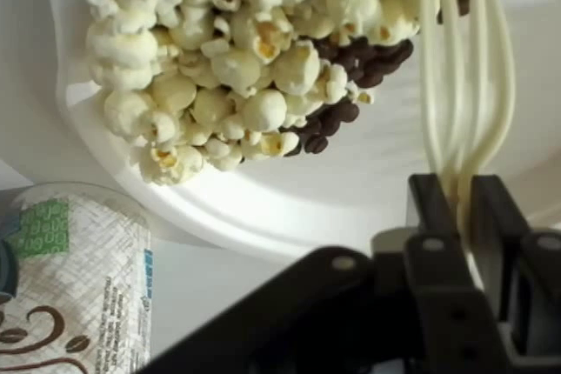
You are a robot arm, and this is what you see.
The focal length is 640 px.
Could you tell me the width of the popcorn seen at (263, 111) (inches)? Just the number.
0.5
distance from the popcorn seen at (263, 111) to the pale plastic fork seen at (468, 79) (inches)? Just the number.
2.5
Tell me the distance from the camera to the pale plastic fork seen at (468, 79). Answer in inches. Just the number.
6.7
